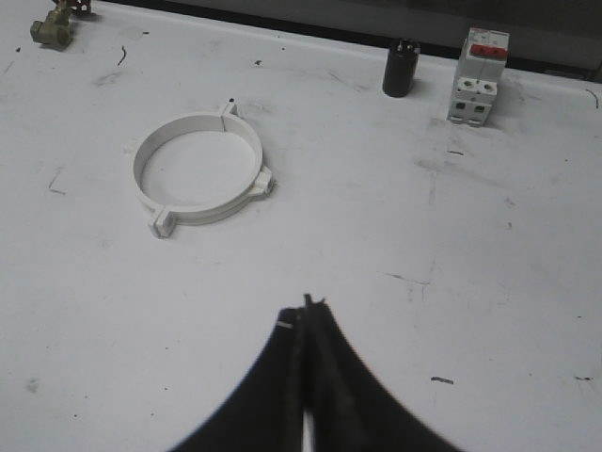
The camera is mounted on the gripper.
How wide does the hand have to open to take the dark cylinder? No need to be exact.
3 cm
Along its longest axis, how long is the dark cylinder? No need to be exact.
6 cm
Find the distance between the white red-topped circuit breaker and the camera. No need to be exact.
42 cm
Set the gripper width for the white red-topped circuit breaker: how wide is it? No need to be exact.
4 cm
